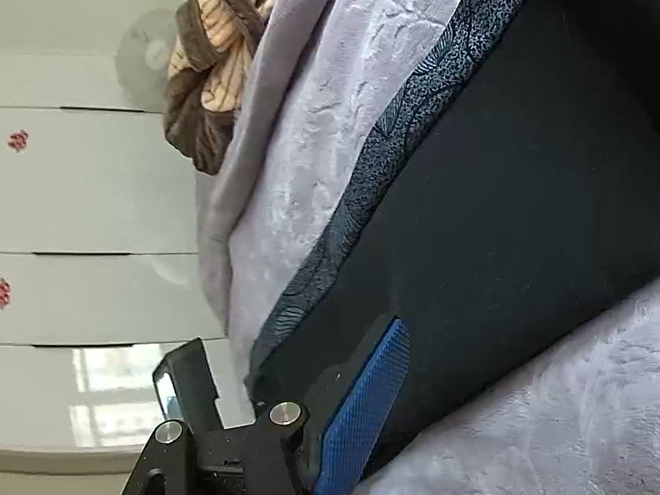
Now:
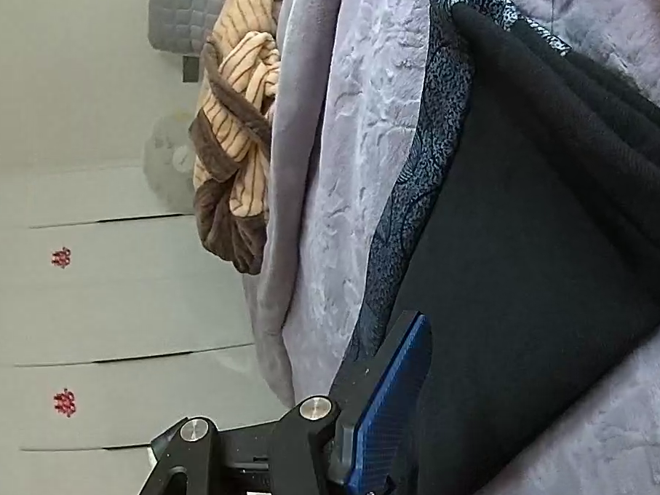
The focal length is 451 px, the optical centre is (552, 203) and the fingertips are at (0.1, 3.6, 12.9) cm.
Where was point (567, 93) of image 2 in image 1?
[650, 0]
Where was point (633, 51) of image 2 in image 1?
out of view
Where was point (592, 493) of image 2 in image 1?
[594, 422]
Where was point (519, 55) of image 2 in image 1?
out of view
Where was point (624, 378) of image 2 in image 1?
[656, 295]
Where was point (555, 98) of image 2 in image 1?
[638, 2]
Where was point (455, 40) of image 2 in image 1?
out of view
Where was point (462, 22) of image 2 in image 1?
out of view
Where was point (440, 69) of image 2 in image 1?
out of view
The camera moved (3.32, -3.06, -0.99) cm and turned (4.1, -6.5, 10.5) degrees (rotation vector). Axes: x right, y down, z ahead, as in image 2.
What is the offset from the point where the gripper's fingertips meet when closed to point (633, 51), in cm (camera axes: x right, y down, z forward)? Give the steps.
In image 1: out of view, so can't triangulate
Estimated depth ≈ 14.8 cm
Right of the camera ≈ 2.8 cm
Down from the camera ≈ -5.3 cm
Offset = (right, down, depth) - fingertips = (2.8, -5.3, 14.8) - (0.1, 3.6, 12.9) = (2.7, -8.9, 1.9) cm
Would the fingertips close on that exact spot? no
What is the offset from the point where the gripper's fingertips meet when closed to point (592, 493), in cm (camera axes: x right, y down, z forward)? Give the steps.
In image 1: (594, 422)
Lens distortion: noticeable, but triangulation still works here
Corrected for the turn = (594, 422) rotated by (-4.1, 6.5, -10.5) degrees = (694, 452)
Disparity in x = 694 - 592 = 102 px
Pixels from centre = 694 - 552 = 142 px
Depth = (focal length × move right - pixels from centre × move ahead) / disparity = (451 × 3.32 - 142 × (-0.99)) / 102 = (1497.32 - (-140.58)) / 102 = 1637.9 / 102 = 16.1 cm
Right of the camera ≈ 1.7 cm
Down from the camera ≈ 12.2 cm
Offset = (right, down, depth) - fingertips = (1.7, 12.2, 16.1) - (0.1, 3.6, 12.9) = (1.6, 8.6, 3.2) cm
Would the fingertips close on that exact spot? no
